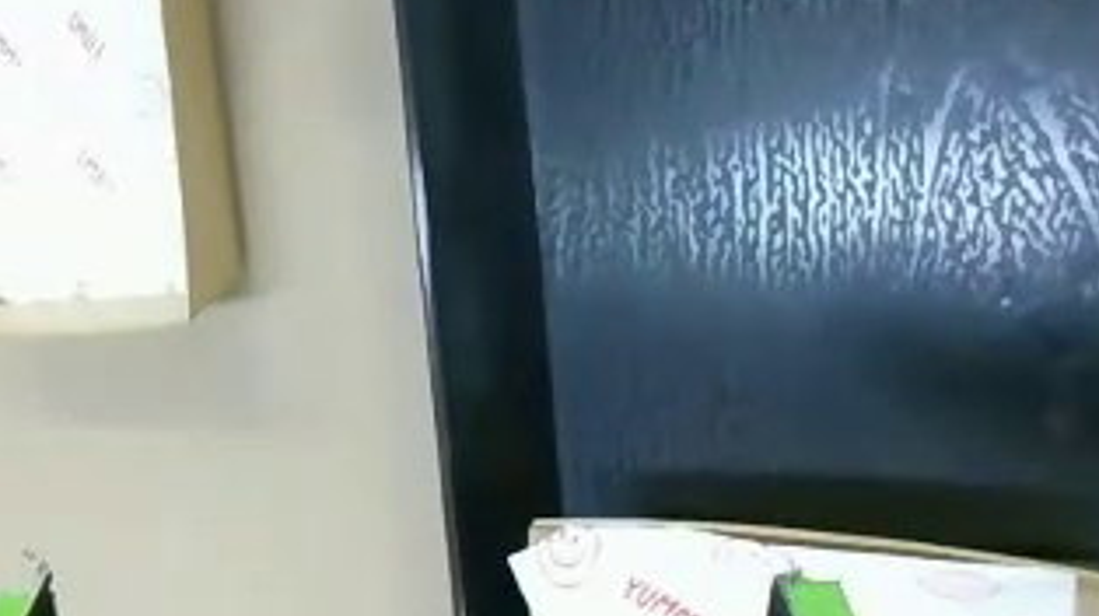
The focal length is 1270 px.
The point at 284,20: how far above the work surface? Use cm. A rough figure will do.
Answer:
0cm.
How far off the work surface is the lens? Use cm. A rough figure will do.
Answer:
27cm.
